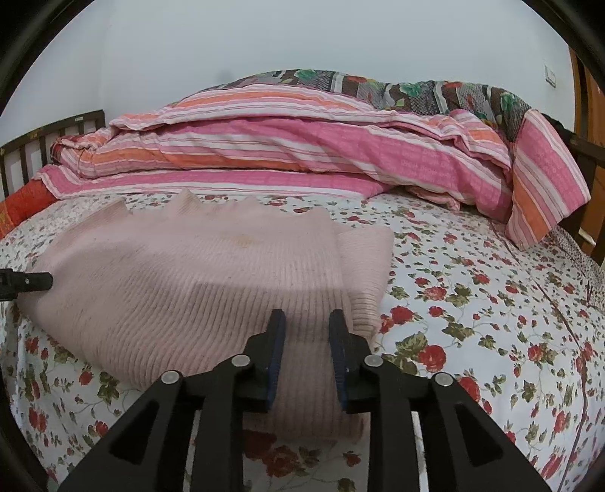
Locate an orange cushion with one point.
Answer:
[27,204]

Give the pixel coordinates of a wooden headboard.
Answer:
(41, 137)

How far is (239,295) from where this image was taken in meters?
0.13

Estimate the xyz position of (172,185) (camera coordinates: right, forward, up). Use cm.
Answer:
(-28.6, 41.8, 15.4)

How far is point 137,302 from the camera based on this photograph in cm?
11.4

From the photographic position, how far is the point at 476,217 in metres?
0.41

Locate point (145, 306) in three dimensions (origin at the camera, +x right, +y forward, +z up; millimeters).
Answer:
(-97, 114, -29)

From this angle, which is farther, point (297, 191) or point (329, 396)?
point (297, 191)

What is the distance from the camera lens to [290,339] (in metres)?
0.11

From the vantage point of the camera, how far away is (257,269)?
0.512ft

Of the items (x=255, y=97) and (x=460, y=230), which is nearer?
(x=460, y=230)

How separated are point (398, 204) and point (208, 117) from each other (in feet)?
1.42

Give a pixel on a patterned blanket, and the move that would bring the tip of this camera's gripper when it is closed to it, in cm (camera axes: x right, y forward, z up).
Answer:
(416,90), offset (27.6, 30.3, 46.1)

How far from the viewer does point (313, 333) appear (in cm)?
11.4

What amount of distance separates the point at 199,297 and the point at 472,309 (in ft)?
0.67

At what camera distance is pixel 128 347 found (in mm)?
88

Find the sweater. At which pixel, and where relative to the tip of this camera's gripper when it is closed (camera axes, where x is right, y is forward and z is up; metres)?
[181, 280], offset (-0.083, 0.007, 0.022)

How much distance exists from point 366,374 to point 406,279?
0.14 m

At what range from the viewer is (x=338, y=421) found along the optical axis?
0.262 feet

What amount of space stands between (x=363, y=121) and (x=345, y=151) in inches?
3.25
